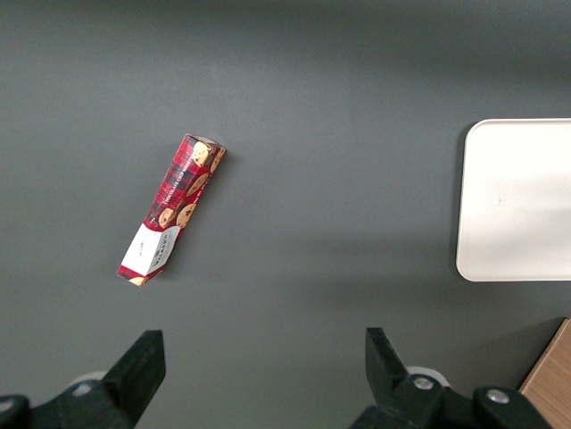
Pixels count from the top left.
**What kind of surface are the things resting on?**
A plain dark grey surface

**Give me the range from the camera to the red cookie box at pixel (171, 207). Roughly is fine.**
18 inches

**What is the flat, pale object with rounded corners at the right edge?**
It looks like a white tray with a thin raised rim.

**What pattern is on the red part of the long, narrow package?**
A dark plaid pattern

